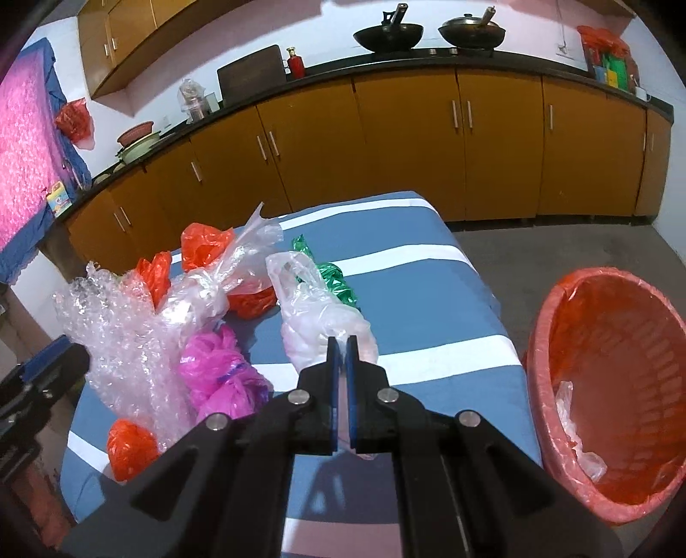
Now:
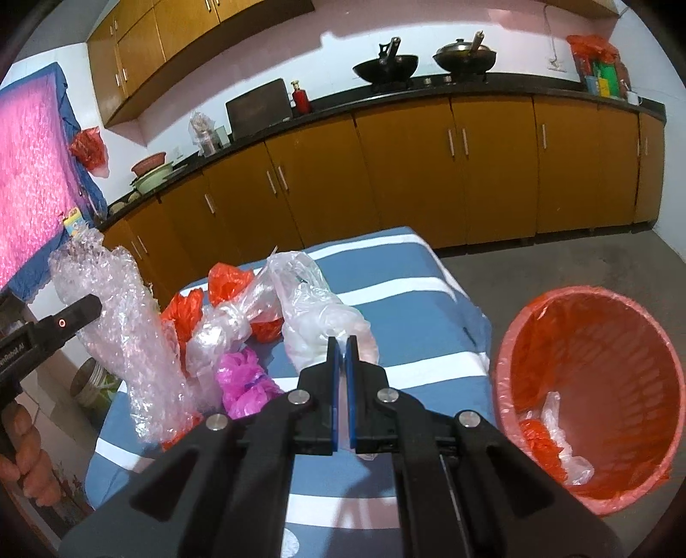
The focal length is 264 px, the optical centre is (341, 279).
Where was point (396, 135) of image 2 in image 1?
[397, 102]
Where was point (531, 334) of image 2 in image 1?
[560, 317]
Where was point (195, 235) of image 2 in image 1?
[180, 205]
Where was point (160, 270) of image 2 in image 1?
[143, 241]
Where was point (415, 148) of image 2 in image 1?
[416, 117]
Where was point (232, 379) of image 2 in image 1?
[200, 371]
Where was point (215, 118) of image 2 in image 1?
[205, 85]
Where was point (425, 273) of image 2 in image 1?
[439, 240]
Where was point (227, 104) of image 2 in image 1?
[219, 71]
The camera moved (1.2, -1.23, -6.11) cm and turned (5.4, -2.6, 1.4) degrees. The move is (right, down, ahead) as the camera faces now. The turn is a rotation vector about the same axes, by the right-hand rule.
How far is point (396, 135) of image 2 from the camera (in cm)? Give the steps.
Match in image 1: (397, 102)
Lens distortion: too large to triangulate
Depth by eye ~ 87.8 cm
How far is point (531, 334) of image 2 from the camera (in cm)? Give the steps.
Match in image 1: (560, 317)
Lens distortion: too large to triangulate
Depth by eye ~ 24.6 cm
